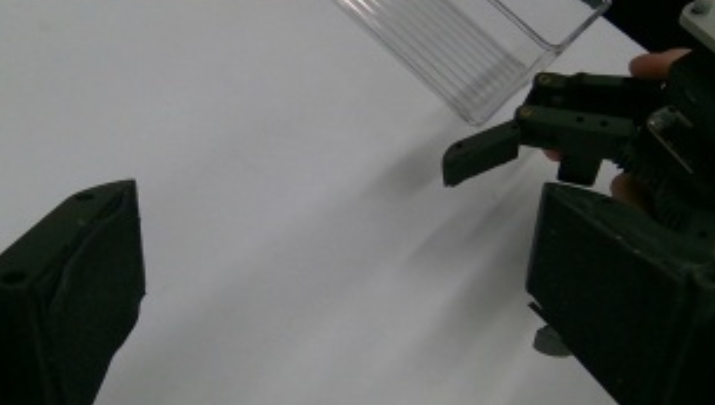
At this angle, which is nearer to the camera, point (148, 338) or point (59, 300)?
point (59, 300)

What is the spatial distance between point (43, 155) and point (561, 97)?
25.0 centimetres

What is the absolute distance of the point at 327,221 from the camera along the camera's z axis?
0.877ft

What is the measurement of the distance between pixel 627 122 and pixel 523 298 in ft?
0.350

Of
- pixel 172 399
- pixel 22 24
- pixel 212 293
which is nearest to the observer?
pixel 172 399

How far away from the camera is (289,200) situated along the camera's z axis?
0.869ft

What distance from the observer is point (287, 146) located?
28.2cm

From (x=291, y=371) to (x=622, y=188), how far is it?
18.0cm

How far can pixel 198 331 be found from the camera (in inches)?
8.38

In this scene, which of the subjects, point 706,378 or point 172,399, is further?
point 172,399

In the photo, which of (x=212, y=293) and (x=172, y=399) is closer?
(x=172, y=399)

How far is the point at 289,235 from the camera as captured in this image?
0.834ft

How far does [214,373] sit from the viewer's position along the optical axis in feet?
0.679

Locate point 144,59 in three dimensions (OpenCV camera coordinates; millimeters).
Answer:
(-119, -80, 273)

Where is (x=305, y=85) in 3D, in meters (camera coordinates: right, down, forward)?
(-0.032, -0.071, 0.310)

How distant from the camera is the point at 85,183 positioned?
0.738ft

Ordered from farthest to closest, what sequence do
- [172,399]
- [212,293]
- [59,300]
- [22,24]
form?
1. [22,24]
2. [212,293]
3. [172,399]
4. [59,300]

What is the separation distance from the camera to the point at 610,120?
24.5 cm

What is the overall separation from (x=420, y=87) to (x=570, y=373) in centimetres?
19.5

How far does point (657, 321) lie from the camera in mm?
76

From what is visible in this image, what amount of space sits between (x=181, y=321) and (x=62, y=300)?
0.503 feet

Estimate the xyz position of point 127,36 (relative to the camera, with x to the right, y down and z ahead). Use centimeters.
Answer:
(-13.0, -9.4, 27.7)

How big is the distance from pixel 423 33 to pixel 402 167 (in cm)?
12.5
